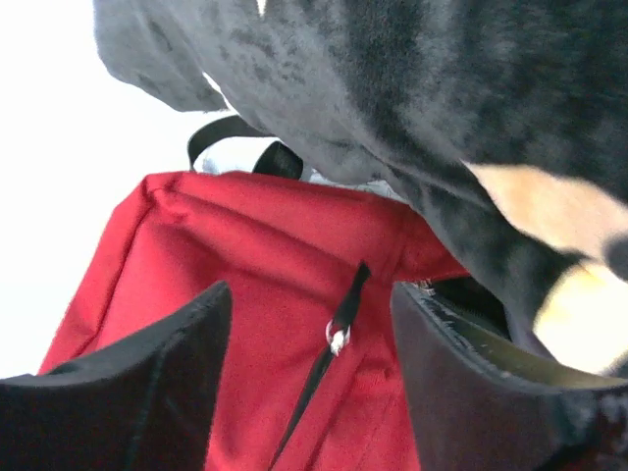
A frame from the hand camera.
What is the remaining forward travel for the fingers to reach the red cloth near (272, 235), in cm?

Roughly 9.5 centimetres

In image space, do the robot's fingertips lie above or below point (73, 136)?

Below

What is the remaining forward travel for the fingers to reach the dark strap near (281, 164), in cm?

Roughly 19.4 centimetres

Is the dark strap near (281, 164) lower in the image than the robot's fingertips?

No

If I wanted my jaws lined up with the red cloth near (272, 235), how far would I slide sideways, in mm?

Left 27 millimetres

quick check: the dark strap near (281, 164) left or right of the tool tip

Left

